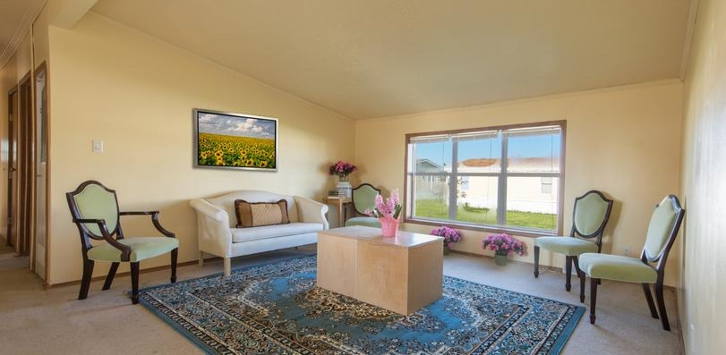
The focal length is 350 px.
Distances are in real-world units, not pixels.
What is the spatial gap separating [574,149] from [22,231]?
680 cm

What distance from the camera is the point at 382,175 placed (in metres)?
5.89

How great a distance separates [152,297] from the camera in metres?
3.04

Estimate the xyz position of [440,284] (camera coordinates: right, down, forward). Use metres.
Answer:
(0.68, 0.94, 3.11)

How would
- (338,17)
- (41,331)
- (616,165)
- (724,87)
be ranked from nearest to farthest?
(724,87) < (41,331) < (338,17) < (616,165)

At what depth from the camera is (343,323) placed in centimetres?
258

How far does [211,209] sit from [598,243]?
413 cm

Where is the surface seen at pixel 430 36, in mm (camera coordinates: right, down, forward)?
(614, -1284, 3217)

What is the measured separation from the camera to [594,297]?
8.79 ft

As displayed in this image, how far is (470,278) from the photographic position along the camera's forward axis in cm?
377

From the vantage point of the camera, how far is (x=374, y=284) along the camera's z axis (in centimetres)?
292

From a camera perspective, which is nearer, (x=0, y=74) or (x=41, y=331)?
(x=41, y=331)

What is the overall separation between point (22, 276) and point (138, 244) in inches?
66.9

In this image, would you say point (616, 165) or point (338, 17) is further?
point (616, 165)

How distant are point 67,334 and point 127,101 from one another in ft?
7.77

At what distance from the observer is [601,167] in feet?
12.7

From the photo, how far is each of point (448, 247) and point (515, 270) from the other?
3.32 ft

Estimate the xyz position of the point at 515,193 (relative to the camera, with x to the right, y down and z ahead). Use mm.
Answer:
(2007, 209, 4660)

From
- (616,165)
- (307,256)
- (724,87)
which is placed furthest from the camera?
(307,256)

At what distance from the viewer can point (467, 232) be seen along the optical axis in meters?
4.88

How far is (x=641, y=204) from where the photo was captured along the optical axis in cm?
364

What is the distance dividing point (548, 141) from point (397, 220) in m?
2.42

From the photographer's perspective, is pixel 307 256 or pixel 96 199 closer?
pixel 96 199
